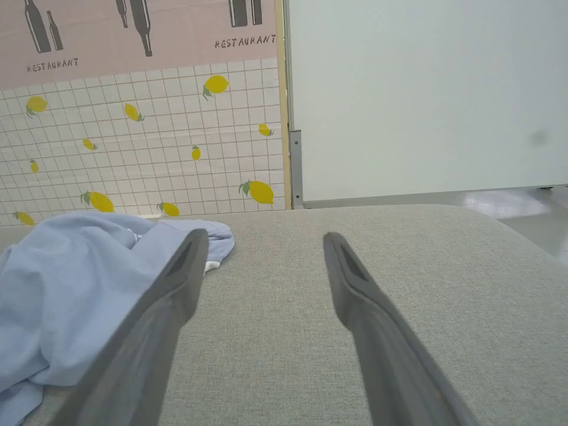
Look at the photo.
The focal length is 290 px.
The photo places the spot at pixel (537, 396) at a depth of 229 mm.
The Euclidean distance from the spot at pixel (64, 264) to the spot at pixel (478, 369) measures 358 mm.
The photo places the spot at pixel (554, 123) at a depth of 1140 mm.
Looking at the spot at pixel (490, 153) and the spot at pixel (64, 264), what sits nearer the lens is the spot at pixel (64, 264).
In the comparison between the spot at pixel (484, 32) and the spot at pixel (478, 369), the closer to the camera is the spot at pixel (478, 369).
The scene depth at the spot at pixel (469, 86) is 1067 mm.
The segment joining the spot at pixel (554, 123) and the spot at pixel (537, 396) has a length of 1310 mm.
